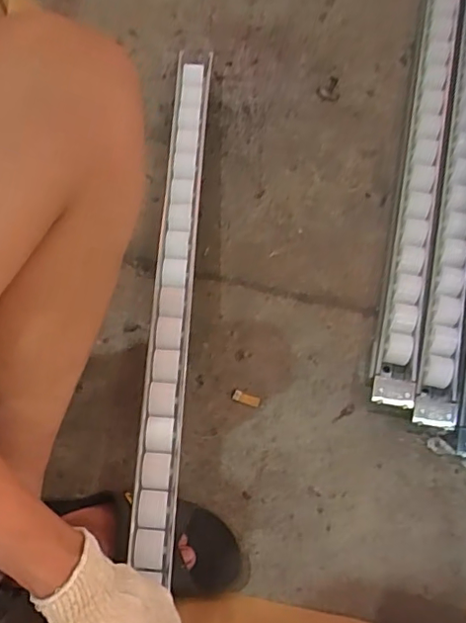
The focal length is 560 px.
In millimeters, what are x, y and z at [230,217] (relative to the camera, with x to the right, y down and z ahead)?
(-7, -114, 737)

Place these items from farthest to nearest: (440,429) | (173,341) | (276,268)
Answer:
(276,268), (440,429), (173,341)

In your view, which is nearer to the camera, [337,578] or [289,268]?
[337,578]

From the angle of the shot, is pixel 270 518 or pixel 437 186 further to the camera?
pixel 437 186

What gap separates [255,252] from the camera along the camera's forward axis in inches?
28.50

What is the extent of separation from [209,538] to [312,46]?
0.687 m

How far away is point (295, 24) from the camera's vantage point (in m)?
0.881

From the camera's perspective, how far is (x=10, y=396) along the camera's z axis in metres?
0.385

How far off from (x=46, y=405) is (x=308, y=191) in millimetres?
490

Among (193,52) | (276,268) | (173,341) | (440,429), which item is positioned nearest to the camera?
(173,341)

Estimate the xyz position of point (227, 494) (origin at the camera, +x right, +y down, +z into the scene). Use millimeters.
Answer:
(-6, 205, 603)

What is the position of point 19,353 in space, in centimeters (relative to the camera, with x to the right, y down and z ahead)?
(-14.6, 2.9, 36.7)

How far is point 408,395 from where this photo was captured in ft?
2.086

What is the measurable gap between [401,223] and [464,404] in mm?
232

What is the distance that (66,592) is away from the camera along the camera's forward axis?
1.092ft

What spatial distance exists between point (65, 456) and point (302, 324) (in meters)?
0.322

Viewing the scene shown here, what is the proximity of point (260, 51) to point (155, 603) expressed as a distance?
73.8 centimetres

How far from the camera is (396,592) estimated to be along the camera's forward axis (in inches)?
23.32

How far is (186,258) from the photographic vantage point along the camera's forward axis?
0.621 metres

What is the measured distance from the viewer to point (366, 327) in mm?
703

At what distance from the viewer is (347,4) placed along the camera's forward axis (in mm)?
914

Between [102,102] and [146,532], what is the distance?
1.133 ft

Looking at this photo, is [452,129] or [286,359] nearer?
[286,359]
